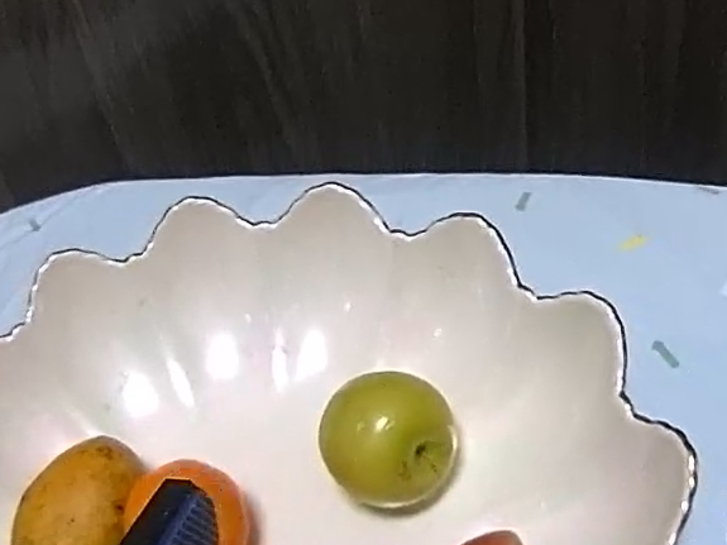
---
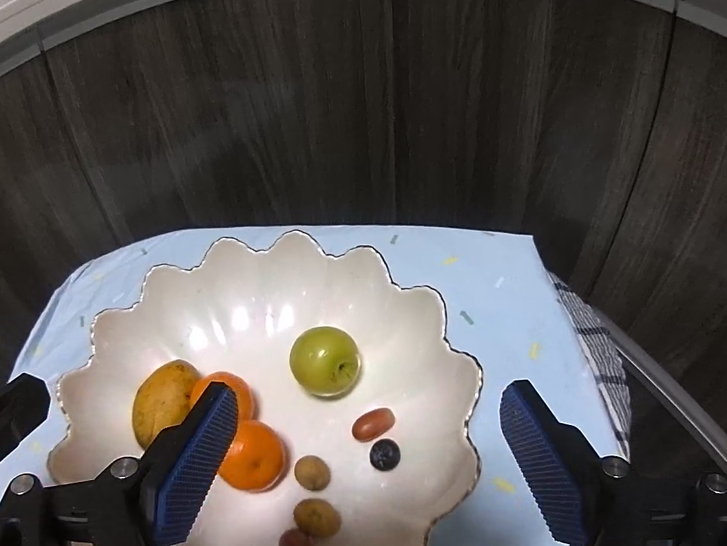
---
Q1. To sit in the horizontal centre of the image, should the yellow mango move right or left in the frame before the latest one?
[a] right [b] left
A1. [a]

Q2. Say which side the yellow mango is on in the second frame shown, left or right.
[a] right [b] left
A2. [b]

